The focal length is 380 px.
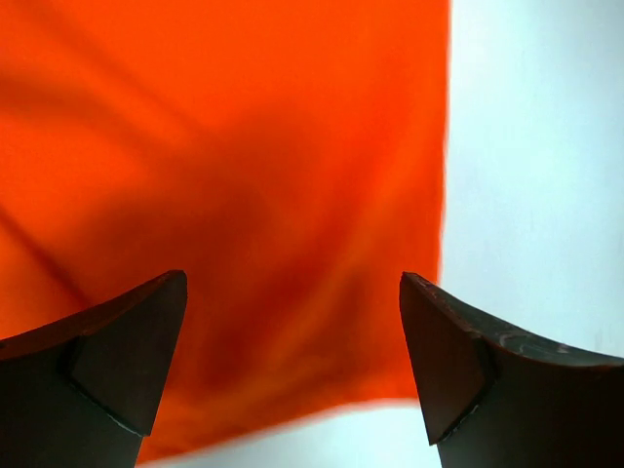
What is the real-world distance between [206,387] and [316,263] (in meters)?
0.079

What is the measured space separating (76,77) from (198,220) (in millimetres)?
68

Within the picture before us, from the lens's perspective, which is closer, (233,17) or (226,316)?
(233,17)

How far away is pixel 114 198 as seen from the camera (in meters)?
0.150

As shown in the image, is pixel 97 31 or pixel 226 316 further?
pixel 226 316

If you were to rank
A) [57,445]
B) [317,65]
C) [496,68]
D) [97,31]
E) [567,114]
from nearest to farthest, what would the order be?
1. [57,445]
2. [97,31]
3. [317,65]
4. [496,68]
5. [567,114]

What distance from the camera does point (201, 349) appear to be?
0.582 feet

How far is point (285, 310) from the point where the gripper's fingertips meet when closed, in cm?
4.1

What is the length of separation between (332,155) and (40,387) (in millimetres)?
138

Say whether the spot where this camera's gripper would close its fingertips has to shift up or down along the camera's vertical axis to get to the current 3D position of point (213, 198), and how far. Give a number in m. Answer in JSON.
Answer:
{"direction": "up", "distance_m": 0.033}

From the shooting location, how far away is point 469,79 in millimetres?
190

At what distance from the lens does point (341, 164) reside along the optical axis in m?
0.177

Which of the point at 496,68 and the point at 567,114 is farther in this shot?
the point at 567,114

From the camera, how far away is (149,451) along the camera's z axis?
0.592 feet

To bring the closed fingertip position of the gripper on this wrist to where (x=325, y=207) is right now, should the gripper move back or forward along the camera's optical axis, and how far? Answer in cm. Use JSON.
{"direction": "forward", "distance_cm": 2.9}

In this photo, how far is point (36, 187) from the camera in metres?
0.141

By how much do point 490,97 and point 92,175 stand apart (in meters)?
0.191

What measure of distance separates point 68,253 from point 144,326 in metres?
0.062

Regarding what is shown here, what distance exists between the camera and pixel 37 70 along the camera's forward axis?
5.21 inches

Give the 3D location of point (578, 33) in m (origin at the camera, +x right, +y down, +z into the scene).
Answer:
(0.148, -0.110, 0.204)

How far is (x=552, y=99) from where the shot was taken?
0.686 feet

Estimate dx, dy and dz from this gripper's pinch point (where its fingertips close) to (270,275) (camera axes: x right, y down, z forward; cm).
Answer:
(-1.1, 0.1, 3.0)

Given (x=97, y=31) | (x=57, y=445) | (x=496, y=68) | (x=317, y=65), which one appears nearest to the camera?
(x=57, y=445)

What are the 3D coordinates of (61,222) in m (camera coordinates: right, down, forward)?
(-0.094, -0.006, 0.146)

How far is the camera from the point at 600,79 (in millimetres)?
217

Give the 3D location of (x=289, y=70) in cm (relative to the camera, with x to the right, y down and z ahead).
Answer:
(-0.7, -7.0, 16.1)

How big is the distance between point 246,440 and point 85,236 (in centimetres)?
12.9
